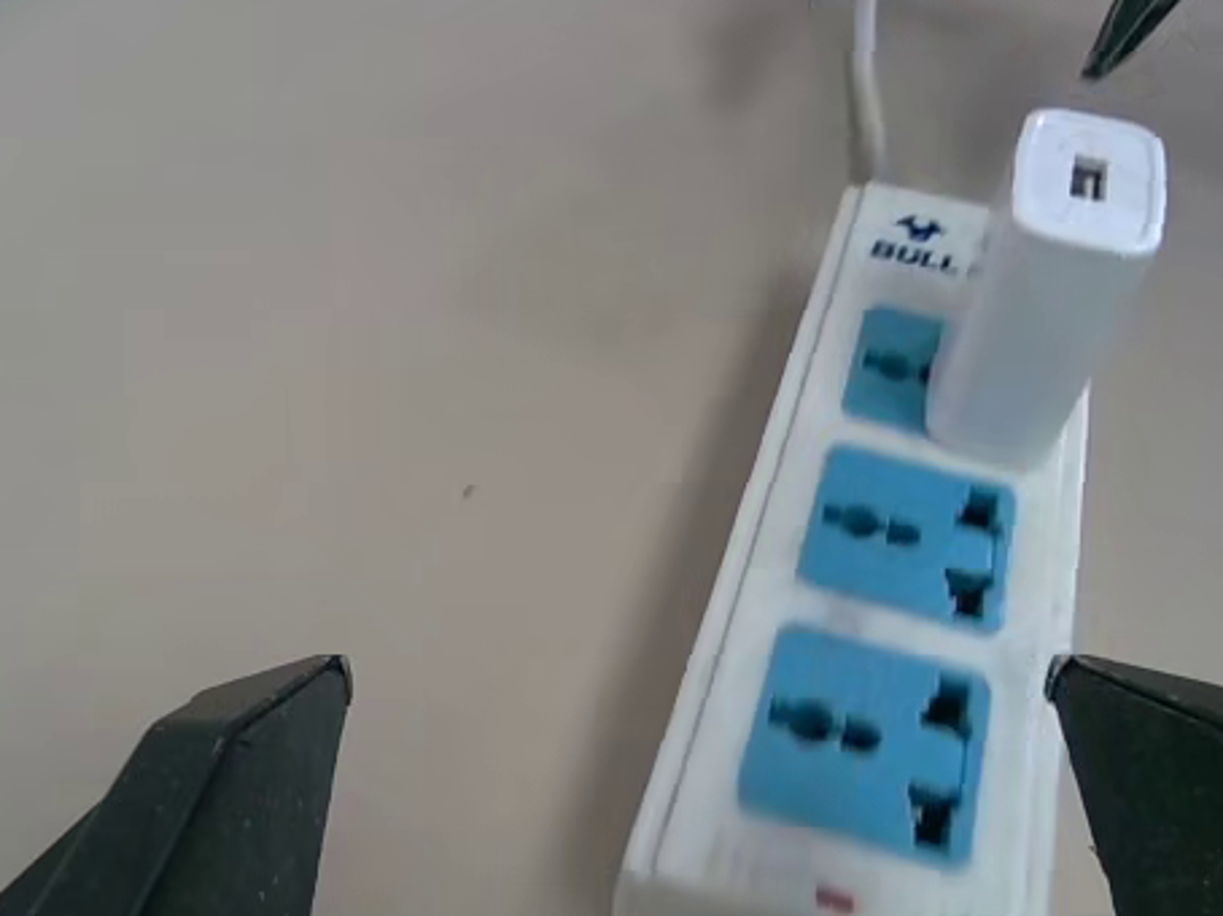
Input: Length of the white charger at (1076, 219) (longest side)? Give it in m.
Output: 0.058 m.
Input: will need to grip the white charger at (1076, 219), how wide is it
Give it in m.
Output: 0.023 m.
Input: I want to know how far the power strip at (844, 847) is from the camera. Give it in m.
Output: 0.158 m.
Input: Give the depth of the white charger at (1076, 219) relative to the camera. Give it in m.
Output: 0.159 m.
